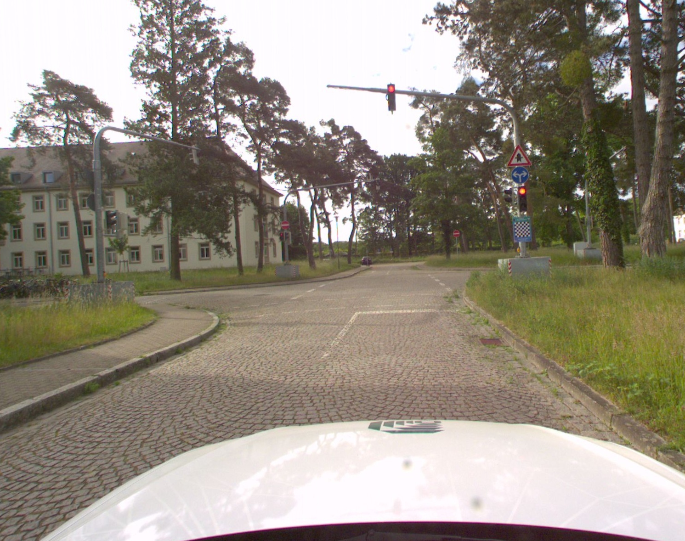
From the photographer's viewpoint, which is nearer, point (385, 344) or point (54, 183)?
point (385, 344)

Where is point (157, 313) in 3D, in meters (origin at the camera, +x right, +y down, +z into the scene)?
(-5.87, 1.35, 15.54)

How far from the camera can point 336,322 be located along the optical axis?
10.4 metres

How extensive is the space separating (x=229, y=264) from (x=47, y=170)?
28683 millimetres

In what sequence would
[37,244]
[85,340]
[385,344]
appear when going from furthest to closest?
[37,244], [85,340], [385,344]

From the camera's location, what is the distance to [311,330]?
943 centimetres

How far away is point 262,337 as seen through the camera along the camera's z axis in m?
9.33

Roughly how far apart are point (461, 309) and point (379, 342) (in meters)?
4.80

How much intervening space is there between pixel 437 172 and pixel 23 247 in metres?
52.3

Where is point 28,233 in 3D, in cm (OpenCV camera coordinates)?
(-3851, -474, 6110)

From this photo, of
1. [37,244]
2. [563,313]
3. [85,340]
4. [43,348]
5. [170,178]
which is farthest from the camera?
[37,244]

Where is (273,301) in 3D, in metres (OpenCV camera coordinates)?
(-2.50, 1.16, 17.47)

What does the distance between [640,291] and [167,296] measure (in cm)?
2186

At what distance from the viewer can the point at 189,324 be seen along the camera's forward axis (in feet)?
39.0

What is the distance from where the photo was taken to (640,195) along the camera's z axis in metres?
13.8

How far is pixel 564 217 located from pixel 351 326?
3907cm

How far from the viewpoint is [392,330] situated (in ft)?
29.3

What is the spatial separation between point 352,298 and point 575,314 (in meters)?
9.76

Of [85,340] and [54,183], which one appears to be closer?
[85,340]

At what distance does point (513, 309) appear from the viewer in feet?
30.2

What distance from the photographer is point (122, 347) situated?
899 centimetres

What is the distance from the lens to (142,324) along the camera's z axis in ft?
38.1

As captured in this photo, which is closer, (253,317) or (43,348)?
(43,348)
